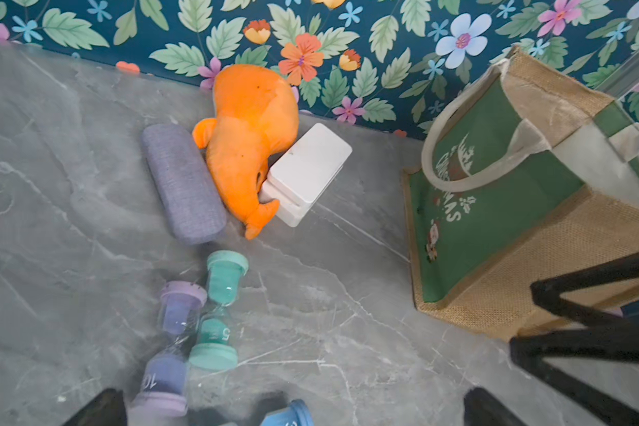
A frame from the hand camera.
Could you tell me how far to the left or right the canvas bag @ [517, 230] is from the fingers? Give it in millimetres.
right 220

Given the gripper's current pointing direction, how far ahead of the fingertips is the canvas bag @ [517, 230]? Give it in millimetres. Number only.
239

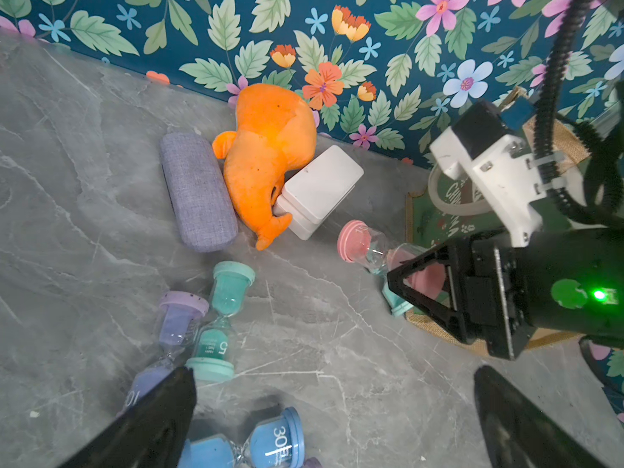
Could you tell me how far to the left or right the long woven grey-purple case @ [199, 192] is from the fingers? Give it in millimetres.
left 157

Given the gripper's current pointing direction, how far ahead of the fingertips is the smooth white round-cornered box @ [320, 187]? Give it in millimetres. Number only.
303

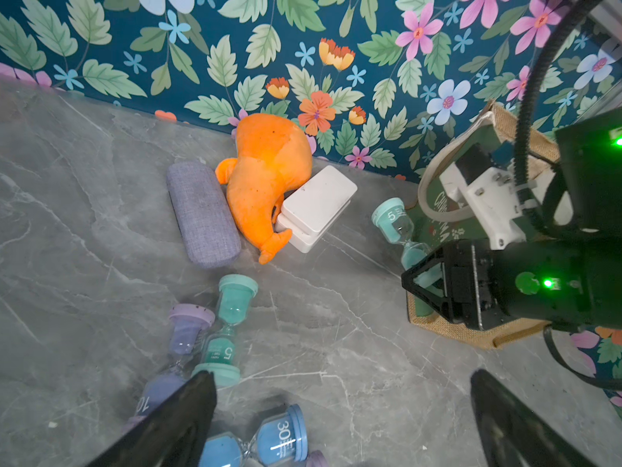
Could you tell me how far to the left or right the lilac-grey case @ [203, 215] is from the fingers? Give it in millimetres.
left 176

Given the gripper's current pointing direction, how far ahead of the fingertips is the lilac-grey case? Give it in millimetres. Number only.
233

